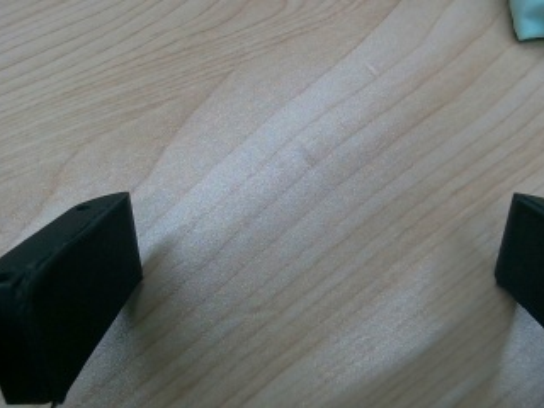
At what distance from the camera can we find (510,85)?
0.118 m

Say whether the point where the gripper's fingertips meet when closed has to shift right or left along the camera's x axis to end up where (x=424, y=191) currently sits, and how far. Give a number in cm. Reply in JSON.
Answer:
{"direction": "right", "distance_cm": 2.9}

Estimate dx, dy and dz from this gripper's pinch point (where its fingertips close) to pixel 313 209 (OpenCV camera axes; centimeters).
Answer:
(-0.3, 0.0, -0.9)

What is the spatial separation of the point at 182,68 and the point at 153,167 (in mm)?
39

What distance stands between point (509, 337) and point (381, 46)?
0.322 ft

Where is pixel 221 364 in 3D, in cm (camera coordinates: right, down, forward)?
(-1.2, 3.8, 8.7)

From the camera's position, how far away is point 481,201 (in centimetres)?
10.2

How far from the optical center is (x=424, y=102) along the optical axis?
0.381 feet

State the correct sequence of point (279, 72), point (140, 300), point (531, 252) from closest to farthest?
1. point (531, 252)
2. point (140, 300)
3. point (279, 72)

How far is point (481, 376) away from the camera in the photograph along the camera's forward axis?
83 mm

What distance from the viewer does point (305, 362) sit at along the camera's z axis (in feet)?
0.283

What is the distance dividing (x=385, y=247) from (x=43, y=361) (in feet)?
0.253

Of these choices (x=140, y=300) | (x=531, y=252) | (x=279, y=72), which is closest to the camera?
(x=531, y=252)

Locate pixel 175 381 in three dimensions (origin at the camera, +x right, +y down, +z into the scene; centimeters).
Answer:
(-2.2, 4.1, 8.6)

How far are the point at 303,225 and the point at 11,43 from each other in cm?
12.3

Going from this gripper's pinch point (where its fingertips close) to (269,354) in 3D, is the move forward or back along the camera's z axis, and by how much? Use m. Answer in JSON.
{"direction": "back", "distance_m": 0.024}

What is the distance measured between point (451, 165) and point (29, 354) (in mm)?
108

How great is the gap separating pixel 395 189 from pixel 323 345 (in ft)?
0.155

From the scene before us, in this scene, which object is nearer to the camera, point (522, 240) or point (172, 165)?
point (522, 240)

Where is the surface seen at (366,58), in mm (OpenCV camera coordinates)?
(32, -50, 125)

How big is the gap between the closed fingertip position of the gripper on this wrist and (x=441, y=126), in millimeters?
46

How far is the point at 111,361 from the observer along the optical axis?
0.088 meters

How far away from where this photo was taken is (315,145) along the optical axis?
111mm

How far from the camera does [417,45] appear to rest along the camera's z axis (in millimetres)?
127

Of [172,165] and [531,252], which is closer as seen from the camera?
[531,252]

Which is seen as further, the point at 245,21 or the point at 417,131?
the point at 245,21

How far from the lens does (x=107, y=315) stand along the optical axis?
0.074 m
